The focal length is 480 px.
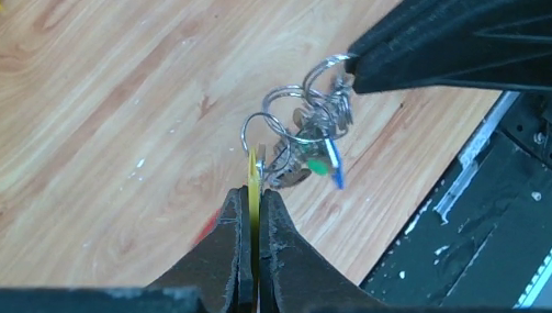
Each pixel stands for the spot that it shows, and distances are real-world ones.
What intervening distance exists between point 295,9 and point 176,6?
11.2 cm

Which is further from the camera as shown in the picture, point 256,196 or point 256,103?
point 256,103

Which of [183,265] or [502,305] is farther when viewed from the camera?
[502,305]

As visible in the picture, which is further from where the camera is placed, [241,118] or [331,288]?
[241,118]

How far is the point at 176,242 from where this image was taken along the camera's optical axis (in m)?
0.399

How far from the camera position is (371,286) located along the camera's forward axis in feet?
1.365

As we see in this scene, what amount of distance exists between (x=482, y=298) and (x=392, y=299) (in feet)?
0.268

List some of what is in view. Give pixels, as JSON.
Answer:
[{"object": "green key", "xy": [317, 167]}, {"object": "yellow key", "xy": [255, 171]}]

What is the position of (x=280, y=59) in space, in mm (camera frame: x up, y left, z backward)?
(89, -4, -436)

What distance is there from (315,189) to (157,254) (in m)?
0.146

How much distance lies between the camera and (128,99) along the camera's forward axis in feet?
1.346

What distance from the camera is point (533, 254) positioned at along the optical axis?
439mm

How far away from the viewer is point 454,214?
437mm

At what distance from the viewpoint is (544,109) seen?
453 mm

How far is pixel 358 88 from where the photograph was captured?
0.152 metres

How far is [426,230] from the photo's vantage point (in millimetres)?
432

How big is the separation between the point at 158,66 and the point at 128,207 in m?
0.126

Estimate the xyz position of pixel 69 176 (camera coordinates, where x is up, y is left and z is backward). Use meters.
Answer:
(-0.017, 0.174, -0.394)
